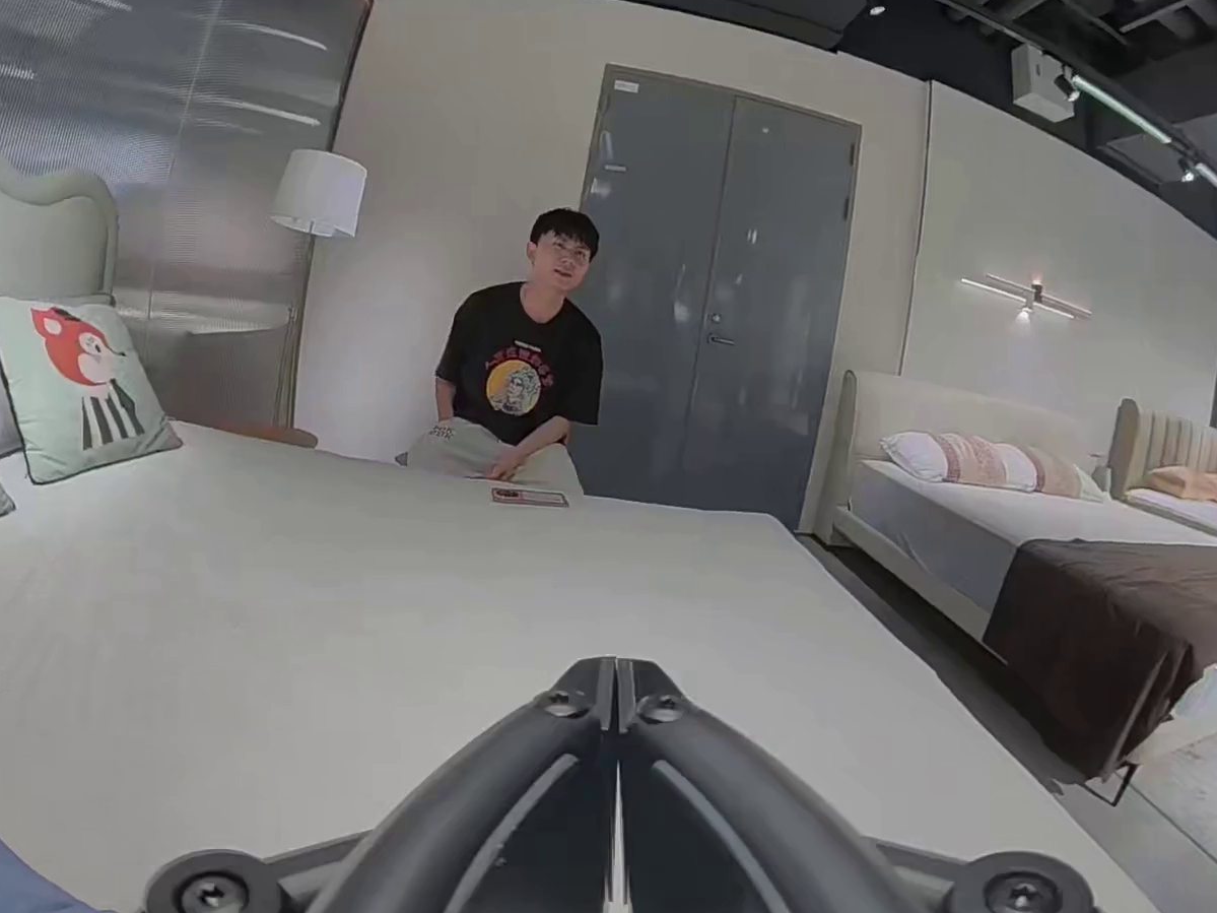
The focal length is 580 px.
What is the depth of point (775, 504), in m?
3.10
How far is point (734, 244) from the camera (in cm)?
287.2
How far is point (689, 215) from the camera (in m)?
2.83
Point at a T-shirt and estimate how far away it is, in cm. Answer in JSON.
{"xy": [514, 370], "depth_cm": 164.7}
